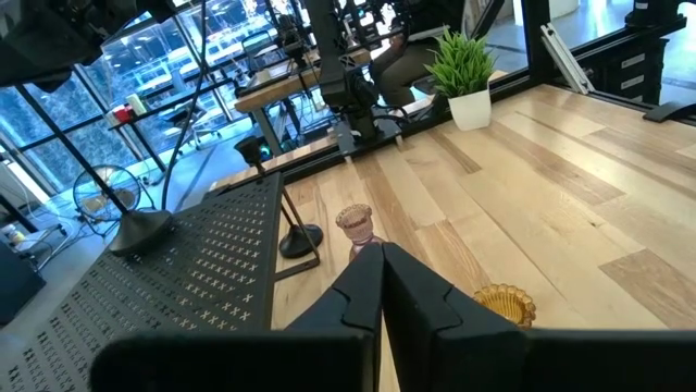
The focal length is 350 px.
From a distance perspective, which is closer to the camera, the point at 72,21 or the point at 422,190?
the point at 72,21

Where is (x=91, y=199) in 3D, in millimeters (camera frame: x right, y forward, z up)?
(-2647, 3567, -2)

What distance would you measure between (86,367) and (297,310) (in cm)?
22.0

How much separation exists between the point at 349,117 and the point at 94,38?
0.462 meters

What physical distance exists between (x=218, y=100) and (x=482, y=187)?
3.712 m

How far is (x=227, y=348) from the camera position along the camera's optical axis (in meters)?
0.034

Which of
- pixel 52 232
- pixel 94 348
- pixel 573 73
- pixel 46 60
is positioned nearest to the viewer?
pixel 94 348

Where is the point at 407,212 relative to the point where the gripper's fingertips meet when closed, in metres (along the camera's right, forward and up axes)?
(0.073, 0.408, 0.000)

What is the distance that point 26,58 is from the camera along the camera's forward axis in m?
0.301

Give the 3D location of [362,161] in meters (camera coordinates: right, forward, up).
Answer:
(0.025, 0.723, 0.077)

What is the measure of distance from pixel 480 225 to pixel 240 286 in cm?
30.2

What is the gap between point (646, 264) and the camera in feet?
1.028

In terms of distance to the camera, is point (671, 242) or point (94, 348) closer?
point (94, 348)

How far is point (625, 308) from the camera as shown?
0.941 feet

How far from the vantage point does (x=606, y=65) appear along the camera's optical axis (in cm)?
70.7

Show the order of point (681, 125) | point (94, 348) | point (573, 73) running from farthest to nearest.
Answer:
1. point (573, 73)
2. point (681, 125)
3. point (94, 348)

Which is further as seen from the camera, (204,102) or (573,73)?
(204,102)

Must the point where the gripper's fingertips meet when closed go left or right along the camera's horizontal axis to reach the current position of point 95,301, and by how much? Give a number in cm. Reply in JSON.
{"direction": "left", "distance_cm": 24.3}

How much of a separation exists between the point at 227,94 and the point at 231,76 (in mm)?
198

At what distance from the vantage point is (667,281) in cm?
29.3

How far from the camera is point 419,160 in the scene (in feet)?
2.096

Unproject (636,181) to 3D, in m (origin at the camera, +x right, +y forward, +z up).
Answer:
(0.329, 0.401, 0.021)

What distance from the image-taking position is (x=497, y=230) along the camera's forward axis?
1.372ft

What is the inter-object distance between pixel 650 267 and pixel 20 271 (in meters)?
4.059

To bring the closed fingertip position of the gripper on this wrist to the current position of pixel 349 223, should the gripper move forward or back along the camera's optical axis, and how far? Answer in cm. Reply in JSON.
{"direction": "forward", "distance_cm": 25.9}

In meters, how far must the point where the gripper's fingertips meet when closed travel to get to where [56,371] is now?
0.283

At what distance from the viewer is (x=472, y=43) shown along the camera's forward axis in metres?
0.590
